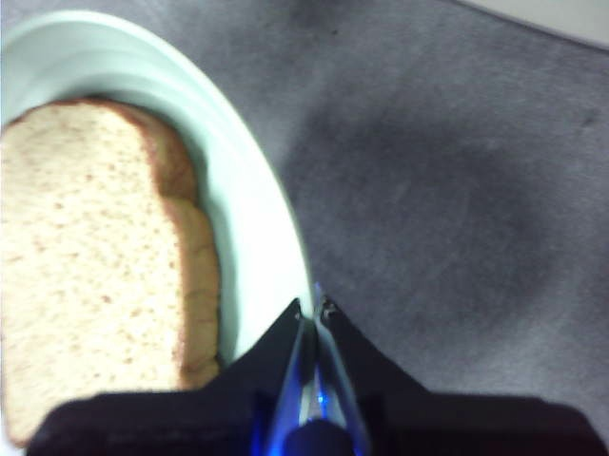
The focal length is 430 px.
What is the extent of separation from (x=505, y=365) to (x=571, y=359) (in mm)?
34

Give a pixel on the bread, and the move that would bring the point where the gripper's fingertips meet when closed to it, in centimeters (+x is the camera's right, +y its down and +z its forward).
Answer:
(95,257), offset (-8.4, -1.4, 3.4)

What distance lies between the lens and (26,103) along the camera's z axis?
0.17 metres

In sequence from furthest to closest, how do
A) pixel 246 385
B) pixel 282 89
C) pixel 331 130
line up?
pixel 282 89, pixel 331 130, pixel 246 385

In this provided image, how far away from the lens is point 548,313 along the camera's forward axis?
246 mm

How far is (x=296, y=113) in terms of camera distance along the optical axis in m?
0.33

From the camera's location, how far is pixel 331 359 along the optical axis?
0.10 metres

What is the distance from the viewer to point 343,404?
0.09 meters

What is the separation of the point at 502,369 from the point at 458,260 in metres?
0.07

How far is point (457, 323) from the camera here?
26.1 cm

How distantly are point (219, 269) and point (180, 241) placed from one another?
2.0 cm

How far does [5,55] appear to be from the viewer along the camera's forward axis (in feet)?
0.50

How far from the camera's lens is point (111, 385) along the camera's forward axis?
168 millimetres

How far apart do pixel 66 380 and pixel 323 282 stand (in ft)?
0.54

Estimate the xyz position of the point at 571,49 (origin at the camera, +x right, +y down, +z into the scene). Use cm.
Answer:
(16.1, -11.0, 26.7)

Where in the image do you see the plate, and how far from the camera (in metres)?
(252, 237), 0.150 metres

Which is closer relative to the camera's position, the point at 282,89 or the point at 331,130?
the point at 331,130

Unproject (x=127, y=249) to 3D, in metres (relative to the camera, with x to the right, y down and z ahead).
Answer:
(-0.069, 0.008, 0.161)

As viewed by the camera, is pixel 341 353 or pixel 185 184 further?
pixel 185 184
